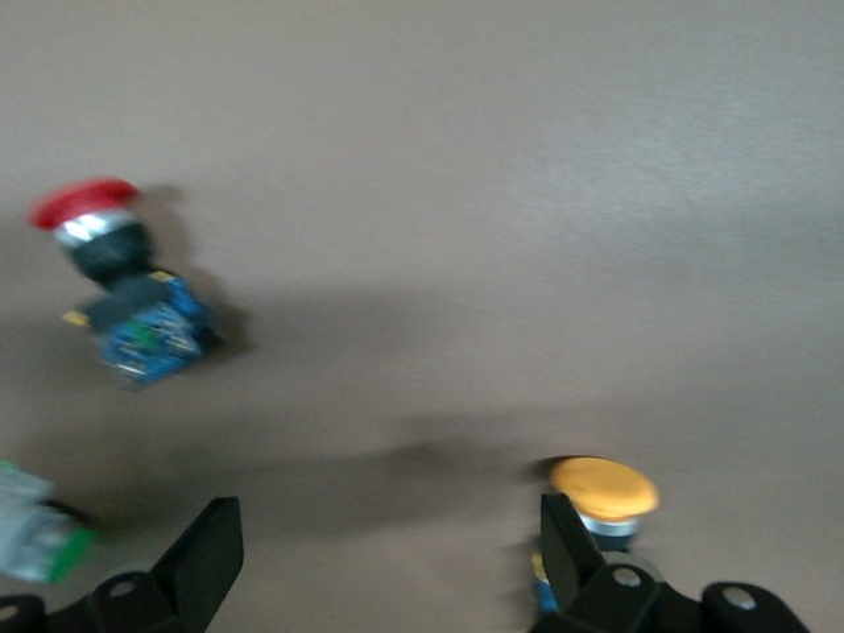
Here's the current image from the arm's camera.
### The loose yellow-capped button at (600, 495) left of the gripper? Return a boolean.
false

### Need depth of the loose yellow-capped button at (600, 495) from the camera.
I'd estimate 19.4 centimeters.

